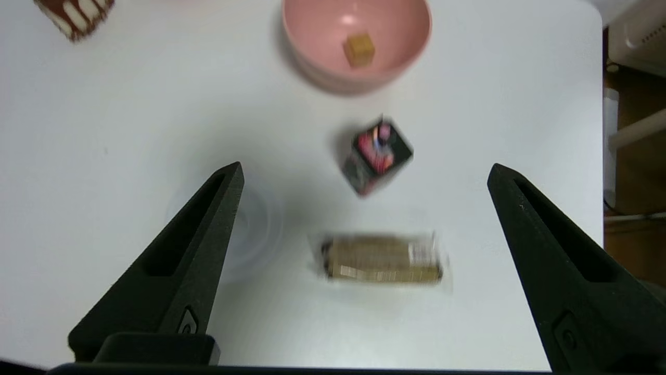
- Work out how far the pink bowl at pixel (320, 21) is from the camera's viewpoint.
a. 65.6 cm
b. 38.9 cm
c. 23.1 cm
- b. 38.9 cm
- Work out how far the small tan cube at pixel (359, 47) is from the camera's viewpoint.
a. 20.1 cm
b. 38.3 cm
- b. 38.3 cm
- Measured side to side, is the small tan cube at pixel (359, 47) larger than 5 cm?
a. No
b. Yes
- a. No
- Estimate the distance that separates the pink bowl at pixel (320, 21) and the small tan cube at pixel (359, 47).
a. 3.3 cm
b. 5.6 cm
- b. 5.6 cm
